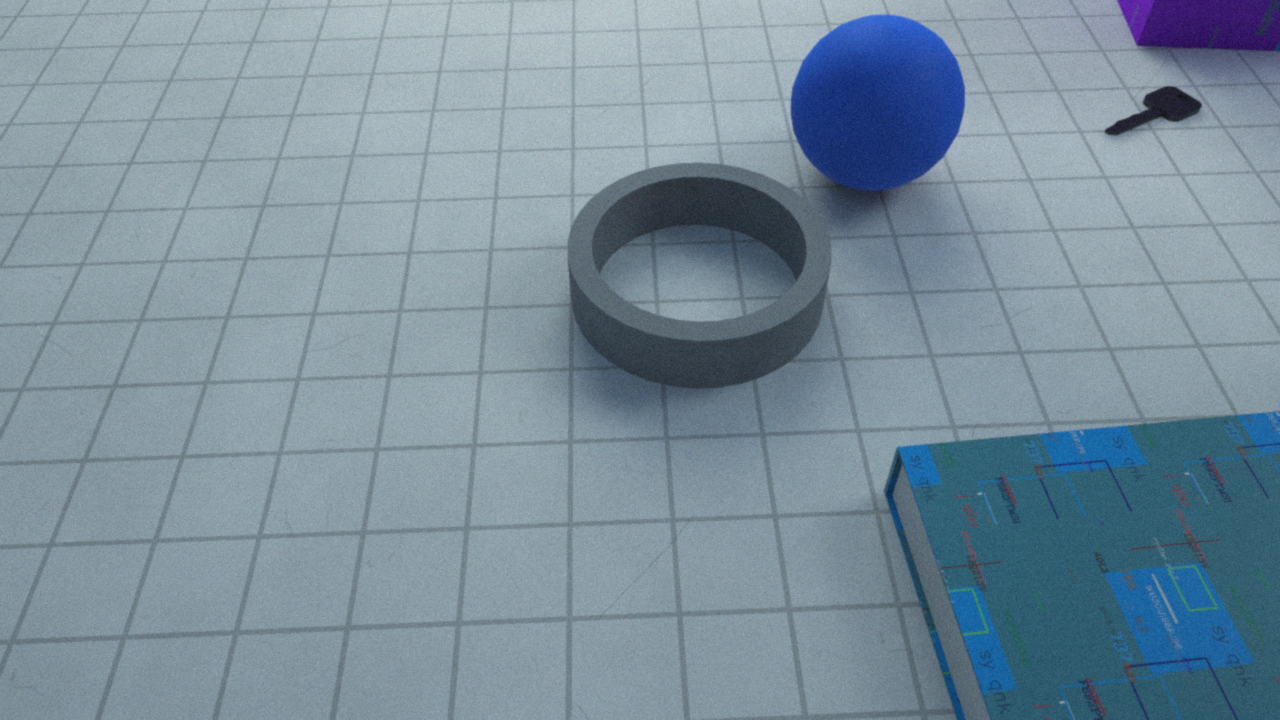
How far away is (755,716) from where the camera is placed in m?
0.27

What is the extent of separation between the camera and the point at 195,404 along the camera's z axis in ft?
1.12

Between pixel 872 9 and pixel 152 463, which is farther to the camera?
pixel 872 9

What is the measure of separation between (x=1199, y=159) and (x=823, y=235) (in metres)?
0.19

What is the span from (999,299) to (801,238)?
7.7 centimetres

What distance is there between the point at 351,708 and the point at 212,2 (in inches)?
15.73

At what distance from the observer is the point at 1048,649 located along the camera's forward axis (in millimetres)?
254

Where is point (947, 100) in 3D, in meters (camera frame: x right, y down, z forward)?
(0.113, -0.095, 0.369)

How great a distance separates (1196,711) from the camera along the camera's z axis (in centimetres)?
24.3

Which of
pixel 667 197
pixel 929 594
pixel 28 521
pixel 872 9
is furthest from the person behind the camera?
pixel 872 9

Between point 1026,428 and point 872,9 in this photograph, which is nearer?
point 1026,428

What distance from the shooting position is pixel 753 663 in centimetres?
27.8

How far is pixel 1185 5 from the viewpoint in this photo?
46.4 cm

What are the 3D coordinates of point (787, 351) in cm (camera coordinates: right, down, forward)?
(5.1, -0.3, 34.5)

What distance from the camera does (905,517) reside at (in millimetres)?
302

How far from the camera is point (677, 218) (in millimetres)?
396

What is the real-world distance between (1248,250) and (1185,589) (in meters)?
0.18
